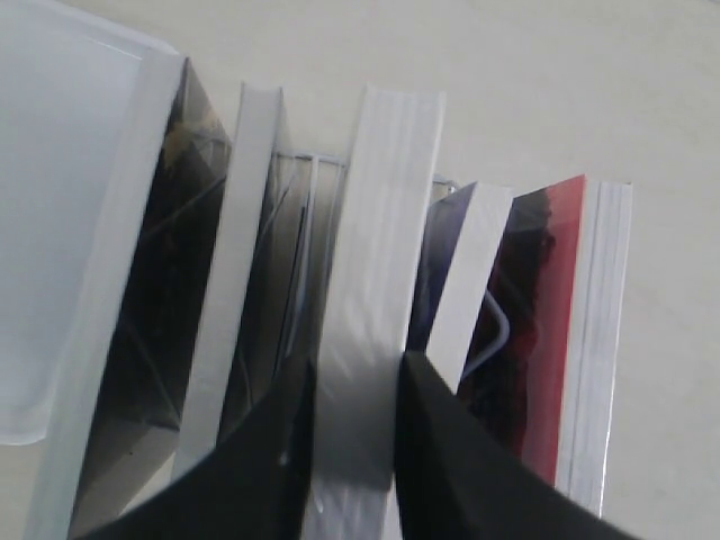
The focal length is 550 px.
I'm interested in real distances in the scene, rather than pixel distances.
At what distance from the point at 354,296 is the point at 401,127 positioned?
0.114 ft

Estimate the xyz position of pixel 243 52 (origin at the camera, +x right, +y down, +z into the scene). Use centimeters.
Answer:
(-7.7, -13.1, 37.4)

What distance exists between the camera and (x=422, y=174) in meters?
0.11

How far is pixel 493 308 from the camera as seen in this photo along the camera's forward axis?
20.1 cm

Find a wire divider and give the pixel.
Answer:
[503,330]

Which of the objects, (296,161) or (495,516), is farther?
(296,161)

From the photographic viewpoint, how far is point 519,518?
2.41 inches

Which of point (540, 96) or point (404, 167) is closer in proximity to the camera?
point (404, 167)

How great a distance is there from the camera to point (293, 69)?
37.8 cm

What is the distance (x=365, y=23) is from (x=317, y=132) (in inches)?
3.33

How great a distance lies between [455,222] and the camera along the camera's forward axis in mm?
175

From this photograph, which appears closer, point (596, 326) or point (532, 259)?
point (596, 326)

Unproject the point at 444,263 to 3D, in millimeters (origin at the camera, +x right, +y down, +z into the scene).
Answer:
(27, 5, 172)

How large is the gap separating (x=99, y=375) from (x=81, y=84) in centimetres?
27.2

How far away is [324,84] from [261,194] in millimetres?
242

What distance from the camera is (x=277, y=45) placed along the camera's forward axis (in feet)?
1.24

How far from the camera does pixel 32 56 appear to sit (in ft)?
1.15

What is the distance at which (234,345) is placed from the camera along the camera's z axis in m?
0.15

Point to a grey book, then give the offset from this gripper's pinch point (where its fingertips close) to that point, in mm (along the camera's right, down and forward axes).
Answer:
(377, 258), offset (4, -30, -15)
